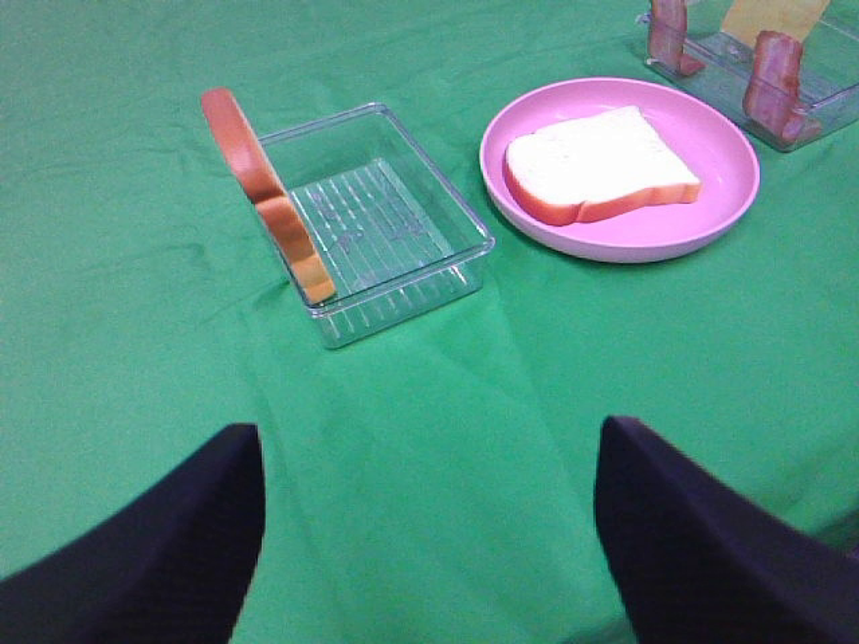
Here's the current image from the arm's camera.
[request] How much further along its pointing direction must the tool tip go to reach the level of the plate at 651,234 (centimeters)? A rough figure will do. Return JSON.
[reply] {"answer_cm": 38}
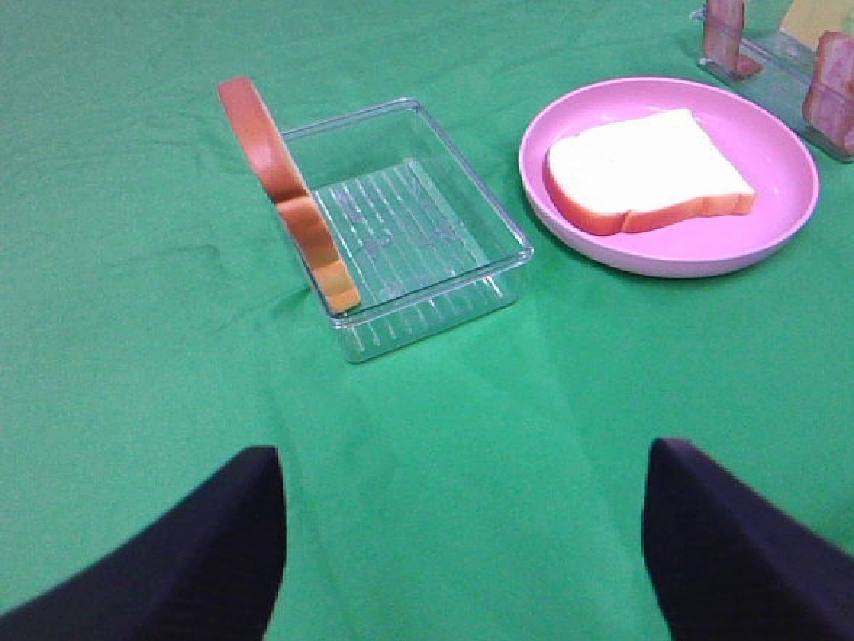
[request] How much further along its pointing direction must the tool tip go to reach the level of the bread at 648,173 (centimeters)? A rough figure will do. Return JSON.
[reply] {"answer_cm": 42}
